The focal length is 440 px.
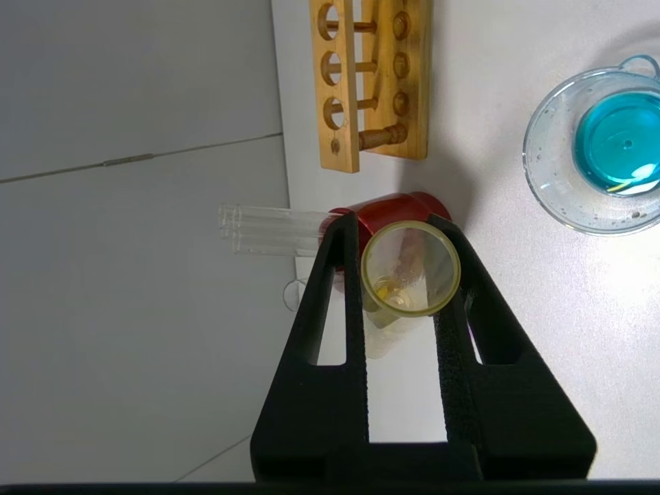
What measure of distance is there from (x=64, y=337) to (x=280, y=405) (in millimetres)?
452

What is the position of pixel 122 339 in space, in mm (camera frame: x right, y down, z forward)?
(-219, 97, 484)

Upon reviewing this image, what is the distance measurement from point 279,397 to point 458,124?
305 mm

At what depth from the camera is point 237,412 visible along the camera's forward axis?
61.9cm

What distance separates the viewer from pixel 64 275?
429mm

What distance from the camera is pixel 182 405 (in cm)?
55.8

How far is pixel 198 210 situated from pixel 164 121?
0.099 m

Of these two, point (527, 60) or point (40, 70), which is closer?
point (527, 60)

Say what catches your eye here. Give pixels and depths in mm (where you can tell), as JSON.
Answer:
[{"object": "yellow tube", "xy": [410, 269]}, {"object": "red cup", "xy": [395, 206], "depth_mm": 346}]

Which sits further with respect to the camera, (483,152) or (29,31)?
(29,31)

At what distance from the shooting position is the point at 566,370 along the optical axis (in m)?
0.325

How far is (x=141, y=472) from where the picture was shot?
1.805ft

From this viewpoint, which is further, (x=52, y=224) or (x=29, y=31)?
(x=52, y=224)

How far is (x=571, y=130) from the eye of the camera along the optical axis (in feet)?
0.872

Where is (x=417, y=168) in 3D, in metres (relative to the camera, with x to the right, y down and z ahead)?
(0.076, -0.069, 0.380)

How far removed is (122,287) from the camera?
46.6cm

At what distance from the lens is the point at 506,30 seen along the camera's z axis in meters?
0.284

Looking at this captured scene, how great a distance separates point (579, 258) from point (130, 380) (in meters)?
0.465
